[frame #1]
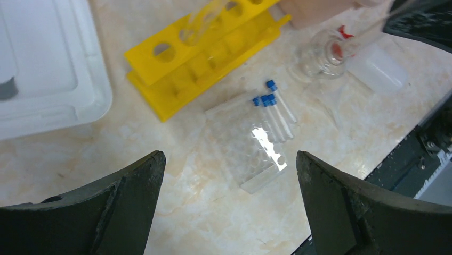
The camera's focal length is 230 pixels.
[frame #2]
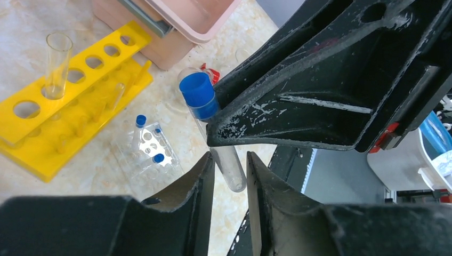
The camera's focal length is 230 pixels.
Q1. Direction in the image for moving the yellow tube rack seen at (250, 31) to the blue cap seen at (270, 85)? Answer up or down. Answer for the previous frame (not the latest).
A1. down

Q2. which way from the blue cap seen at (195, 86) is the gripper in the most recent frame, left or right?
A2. right

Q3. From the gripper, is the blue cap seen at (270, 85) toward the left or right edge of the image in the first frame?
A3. right

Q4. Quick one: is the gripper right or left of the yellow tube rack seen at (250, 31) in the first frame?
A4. left

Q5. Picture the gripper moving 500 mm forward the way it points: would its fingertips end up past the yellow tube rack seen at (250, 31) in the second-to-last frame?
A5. yes

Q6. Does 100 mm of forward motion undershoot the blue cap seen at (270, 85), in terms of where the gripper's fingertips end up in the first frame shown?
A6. yes

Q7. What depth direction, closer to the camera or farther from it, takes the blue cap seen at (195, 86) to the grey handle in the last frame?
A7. farther

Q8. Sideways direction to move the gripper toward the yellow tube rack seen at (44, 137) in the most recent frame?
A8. left

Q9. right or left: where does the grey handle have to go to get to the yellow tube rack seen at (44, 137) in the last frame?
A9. left

